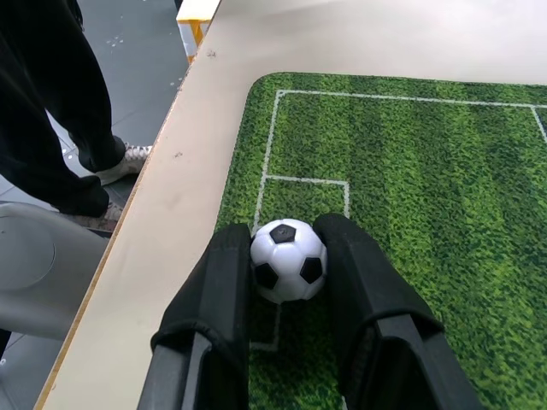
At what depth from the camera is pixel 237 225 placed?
0.283 ft

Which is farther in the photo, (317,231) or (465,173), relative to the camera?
(465,173)

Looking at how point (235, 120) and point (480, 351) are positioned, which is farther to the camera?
point (235, 120)

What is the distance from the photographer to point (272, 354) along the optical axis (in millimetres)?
86

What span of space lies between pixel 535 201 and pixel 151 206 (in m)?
0.129

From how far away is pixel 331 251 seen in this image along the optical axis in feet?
0.258

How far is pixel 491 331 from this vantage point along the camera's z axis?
8.9cm

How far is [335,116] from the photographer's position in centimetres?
13.6

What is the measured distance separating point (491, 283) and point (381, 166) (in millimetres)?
50

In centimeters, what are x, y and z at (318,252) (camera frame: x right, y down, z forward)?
(1.2, 1.1, 8.1)

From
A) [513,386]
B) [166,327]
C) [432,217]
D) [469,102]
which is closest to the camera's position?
[166,327]

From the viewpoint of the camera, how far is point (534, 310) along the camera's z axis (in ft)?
0.299

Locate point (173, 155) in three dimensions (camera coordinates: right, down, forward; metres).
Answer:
(-0.037, -0.019, 0.130)

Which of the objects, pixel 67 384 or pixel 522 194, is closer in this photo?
pixel 67 384

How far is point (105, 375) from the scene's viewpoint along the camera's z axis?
8.5cm

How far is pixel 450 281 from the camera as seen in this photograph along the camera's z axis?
97 mm

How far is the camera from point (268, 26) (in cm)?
19.0

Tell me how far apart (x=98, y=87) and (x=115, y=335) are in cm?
78.9

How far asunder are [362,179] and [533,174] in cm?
6.0

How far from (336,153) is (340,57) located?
0.067 meters

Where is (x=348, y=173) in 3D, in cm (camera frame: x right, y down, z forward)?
(2.8, -1.1, 12.0)

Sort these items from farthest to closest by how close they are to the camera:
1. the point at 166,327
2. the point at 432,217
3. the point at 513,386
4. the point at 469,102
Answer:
the point at 469,102 > the point at 432,217 > the point at 513,386 > the point at 166,327

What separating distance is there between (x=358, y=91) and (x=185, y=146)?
7.7 centimetres
